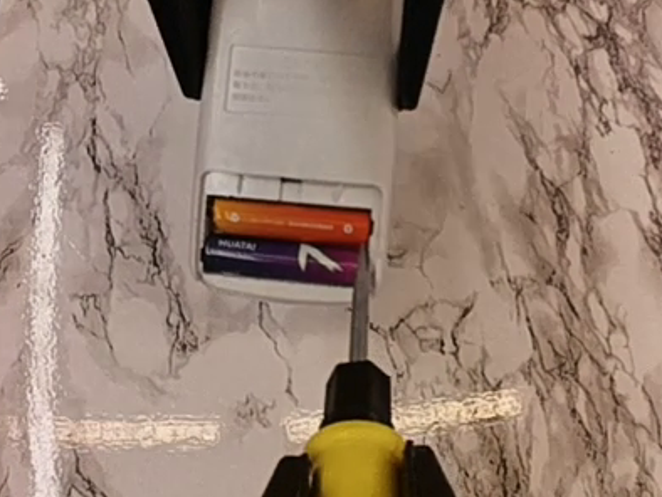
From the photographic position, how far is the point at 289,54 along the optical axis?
0.144 meters

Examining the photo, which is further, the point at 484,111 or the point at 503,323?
the point at 484,111

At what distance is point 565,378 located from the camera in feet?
0.879

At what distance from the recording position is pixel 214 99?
0.147 m

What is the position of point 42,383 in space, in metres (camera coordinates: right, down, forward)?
(-0.126, 0.062, 0.230)

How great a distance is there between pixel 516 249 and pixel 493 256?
1.4 cm

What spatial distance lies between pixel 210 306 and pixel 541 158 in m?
0.191

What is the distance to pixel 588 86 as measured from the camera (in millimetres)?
324

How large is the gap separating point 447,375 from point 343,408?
0.166 m

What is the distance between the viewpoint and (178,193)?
265mm

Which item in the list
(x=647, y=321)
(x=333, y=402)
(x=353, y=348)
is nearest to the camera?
(x=333, y=402)

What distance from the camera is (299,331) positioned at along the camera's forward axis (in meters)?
0.256

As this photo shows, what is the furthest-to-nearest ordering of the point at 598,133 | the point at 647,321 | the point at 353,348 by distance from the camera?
the point at 598,133 → the point at 647,321 → the point at 353,348

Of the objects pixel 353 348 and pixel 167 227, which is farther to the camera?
pixel 167 227

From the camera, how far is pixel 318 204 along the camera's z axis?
0.153 m

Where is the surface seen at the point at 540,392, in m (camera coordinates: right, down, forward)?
(0.101, 0.071, 0.264)

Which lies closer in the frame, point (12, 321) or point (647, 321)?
point (12, 321)

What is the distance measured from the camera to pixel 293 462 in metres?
0.091

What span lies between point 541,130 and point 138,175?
218 millimetres

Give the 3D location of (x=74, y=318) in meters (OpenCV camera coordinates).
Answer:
(-0.114, 0.033, 0.241)

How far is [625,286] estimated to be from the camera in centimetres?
28.8

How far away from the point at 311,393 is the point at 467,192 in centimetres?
12.7

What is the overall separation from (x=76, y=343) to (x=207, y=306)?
2.43 inches
